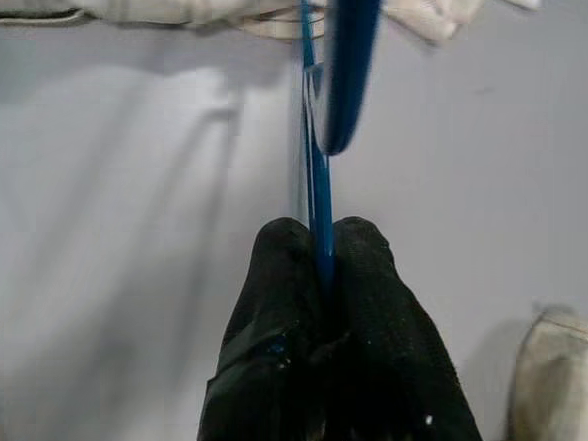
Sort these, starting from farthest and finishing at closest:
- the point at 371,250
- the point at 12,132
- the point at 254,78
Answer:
1. the point at 254,78
2. the point at 12,132
3. the point at 371,250

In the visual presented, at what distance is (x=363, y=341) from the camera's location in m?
0.06

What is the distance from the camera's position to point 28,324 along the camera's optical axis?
0.649ft

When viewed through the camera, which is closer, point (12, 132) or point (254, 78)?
point (12, 132)

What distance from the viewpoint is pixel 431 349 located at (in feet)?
0.20

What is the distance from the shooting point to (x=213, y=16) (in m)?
0.23

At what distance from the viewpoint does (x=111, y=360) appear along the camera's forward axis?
21.0 centimetres

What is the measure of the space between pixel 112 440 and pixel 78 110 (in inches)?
6.93

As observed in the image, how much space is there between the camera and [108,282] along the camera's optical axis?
21.6 cm

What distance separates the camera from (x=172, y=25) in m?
0.25

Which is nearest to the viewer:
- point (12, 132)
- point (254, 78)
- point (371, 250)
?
point (371, 250)

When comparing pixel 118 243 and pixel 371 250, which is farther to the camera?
pixel 118 243

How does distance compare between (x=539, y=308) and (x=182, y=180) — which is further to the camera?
(x=539, y=308)

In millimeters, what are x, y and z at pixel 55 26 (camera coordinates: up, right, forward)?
(109, -134, 223)

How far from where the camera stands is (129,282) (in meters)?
0.22

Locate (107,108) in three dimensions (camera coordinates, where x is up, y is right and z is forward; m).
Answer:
(0.065, -0.108, 0.231)

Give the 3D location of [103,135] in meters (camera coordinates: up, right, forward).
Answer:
(0.048, -0.108, 0.228)

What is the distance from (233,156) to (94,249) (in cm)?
9.9

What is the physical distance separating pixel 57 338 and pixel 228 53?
0.20m

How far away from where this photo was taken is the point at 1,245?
199mm

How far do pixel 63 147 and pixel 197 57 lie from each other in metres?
0.10

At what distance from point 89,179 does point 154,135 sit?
0.148 ft
